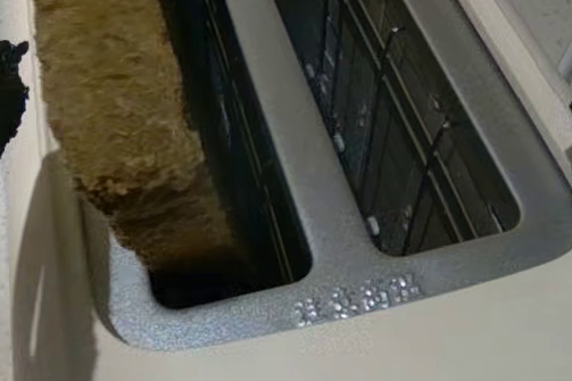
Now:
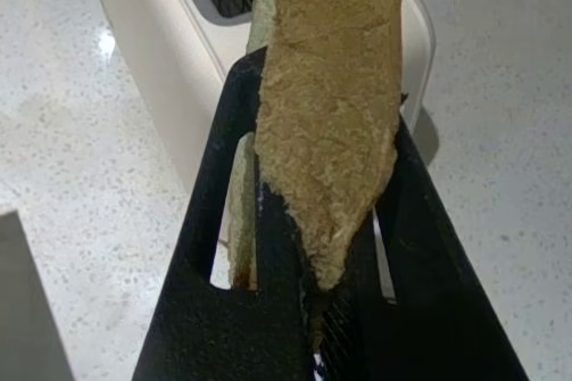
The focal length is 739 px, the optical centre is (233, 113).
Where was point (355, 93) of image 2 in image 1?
moved
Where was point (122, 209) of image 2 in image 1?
out of view
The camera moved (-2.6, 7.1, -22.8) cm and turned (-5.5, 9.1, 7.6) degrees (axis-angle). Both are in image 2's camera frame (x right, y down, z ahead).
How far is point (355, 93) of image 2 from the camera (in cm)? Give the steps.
Same point in image 1: it moved, so can't triangulate
Depth by eye ≈ 8.8 cm
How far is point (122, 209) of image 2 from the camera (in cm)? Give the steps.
Same point in image 1: out of view, so can't triangulate
Depth by eye ≈ 47.7 cm
